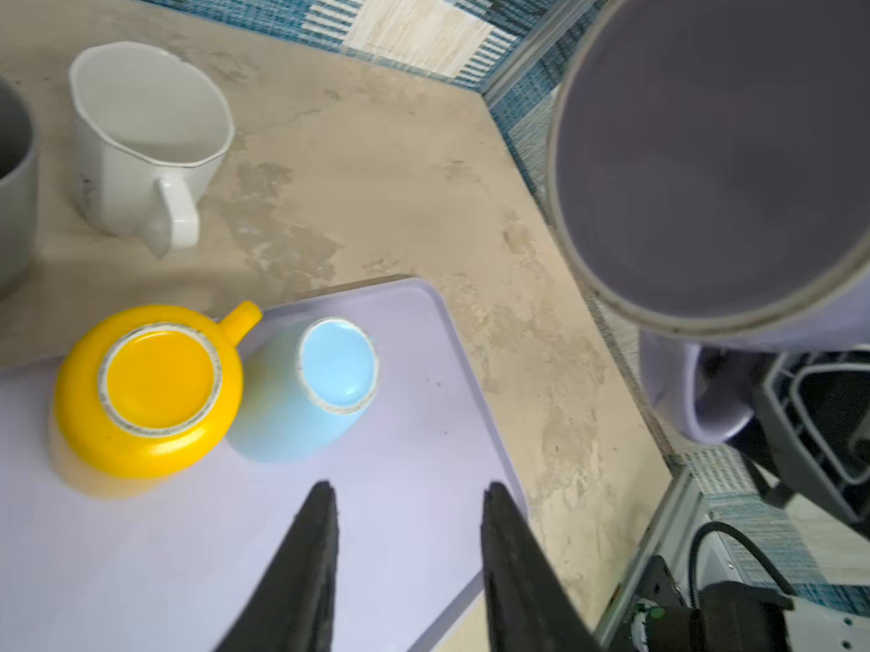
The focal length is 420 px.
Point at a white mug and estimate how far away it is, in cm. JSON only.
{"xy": [154, 127], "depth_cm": 29.2}
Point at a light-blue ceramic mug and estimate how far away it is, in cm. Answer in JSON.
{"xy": [312, 371], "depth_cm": 24.6}
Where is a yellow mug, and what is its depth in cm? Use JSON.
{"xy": [150, 380], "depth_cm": 19.8}
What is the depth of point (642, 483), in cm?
59.5
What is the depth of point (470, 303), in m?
0.527
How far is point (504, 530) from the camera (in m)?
0.076
